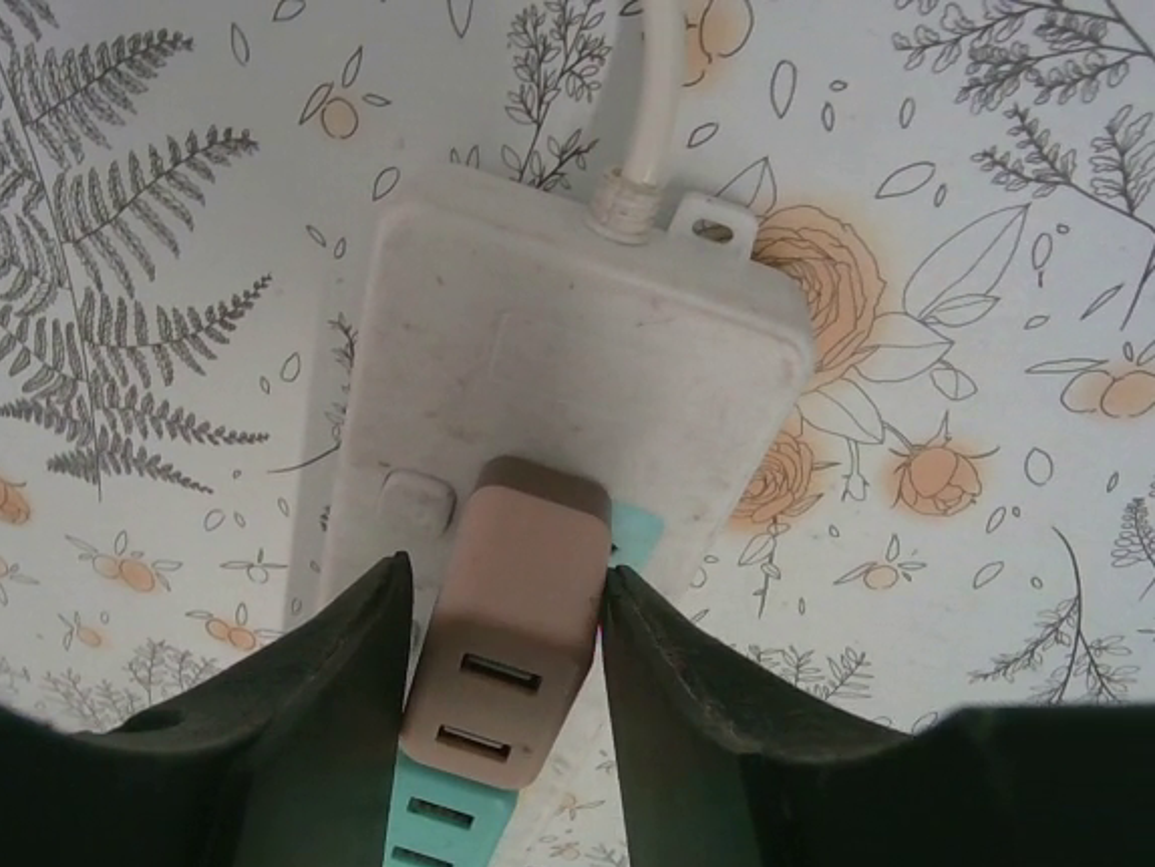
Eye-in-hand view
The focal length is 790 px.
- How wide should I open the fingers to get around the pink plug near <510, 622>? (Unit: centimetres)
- About 2.6 centimetres.
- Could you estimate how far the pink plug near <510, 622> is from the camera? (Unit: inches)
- About 4.9 inches.
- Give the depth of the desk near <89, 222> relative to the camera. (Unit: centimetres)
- About 17.3 centimetres.
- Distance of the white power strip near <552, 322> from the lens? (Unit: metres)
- About 0.135 metres.
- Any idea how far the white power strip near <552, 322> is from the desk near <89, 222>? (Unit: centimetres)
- About 11.2 centimetres.
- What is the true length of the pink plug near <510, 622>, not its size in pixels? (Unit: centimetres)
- About 5.6 centimetres.
